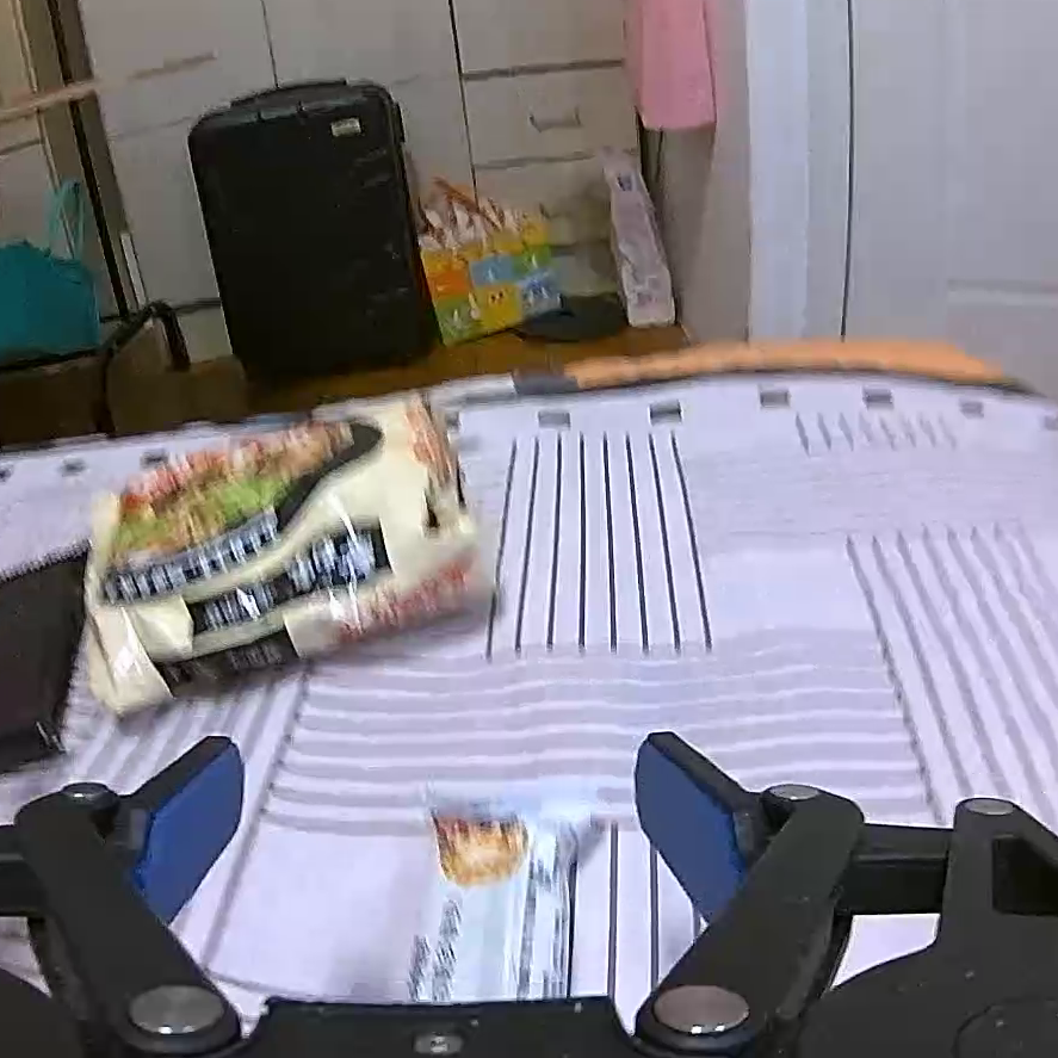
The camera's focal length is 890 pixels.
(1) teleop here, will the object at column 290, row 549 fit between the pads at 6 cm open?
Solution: No.
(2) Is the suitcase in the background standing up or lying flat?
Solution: Standing upright
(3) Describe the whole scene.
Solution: A black gripper with blue pads reaches over a white surface patterned with grey and black stripes, where a large cream packet and a smaller pale packet lie. A dark object sits at the left edge. Behind are pale cabinets, a suitcase, a colourful bag and a pink cloth hanging near a white door.
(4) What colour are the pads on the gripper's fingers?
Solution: Blue
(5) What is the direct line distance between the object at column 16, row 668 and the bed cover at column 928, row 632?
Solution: 31.8 cm.
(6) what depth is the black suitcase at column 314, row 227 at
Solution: 144.1 cm.
